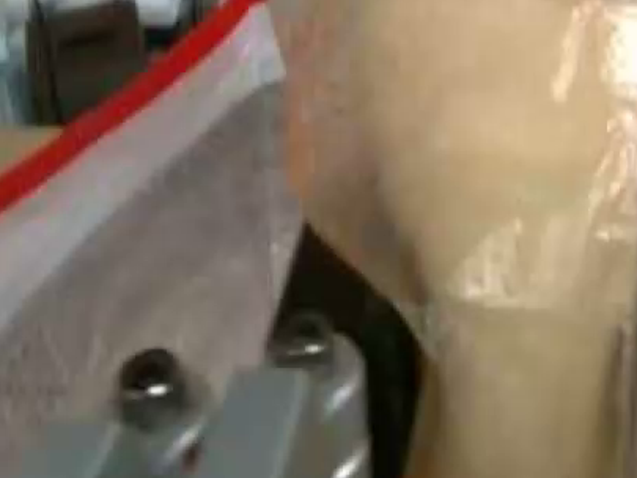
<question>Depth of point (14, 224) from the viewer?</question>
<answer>Approx. 17.6 centimetres</answer>
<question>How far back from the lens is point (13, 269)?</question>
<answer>Approx. 17.9 centimetres</answer>
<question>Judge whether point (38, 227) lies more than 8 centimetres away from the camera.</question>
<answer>Yes</answer>
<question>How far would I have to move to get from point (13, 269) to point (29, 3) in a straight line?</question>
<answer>Approx. 101.8 centimetres</answer>
